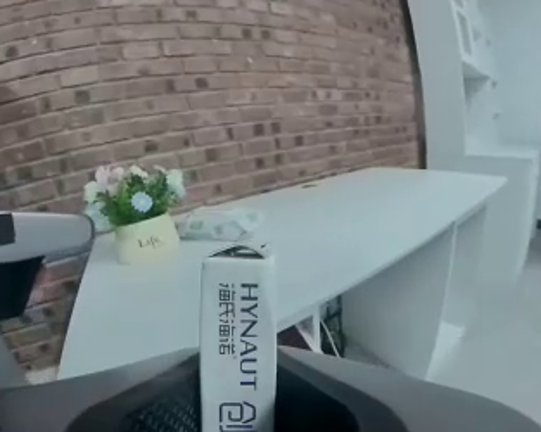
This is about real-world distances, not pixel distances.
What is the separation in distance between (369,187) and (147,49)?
2.646 ft

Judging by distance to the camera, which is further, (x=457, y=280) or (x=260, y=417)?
(x=457, y=280)

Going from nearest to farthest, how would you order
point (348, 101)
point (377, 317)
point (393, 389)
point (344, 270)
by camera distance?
point (393, 389) < point (344, 270) < point (377, 317) < point (348, 101)

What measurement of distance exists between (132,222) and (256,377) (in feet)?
1.418

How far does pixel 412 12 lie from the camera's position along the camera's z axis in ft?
3.879

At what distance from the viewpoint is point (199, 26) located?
0.717 m

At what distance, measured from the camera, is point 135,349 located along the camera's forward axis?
9.55 inches

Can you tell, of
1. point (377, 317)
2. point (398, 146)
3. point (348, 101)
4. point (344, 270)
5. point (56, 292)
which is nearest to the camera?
point (344, 270)

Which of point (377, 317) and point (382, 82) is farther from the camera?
point (382, 82)

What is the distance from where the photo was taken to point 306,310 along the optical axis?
301 mm

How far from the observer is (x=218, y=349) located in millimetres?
85

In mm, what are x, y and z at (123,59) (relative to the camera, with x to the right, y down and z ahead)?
(-414, -455, 623)

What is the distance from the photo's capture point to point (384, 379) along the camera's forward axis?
7.4 cm

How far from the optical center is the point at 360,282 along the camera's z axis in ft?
1.138

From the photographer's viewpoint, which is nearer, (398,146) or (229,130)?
(229,130)

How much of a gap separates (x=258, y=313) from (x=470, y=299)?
3.979 feet

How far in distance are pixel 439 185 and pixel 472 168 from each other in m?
0.739

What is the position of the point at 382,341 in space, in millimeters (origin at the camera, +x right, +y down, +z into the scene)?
(435, 475, 915)

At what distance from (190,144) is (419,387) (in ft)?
2.686

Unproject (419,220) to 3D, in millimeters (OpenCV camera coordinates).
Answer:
(306, 8, 507)

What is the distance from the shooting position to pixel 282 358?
0.091 metres

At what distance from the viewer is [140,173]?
0.457 m

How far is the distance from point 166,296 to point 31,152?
23.67 inches
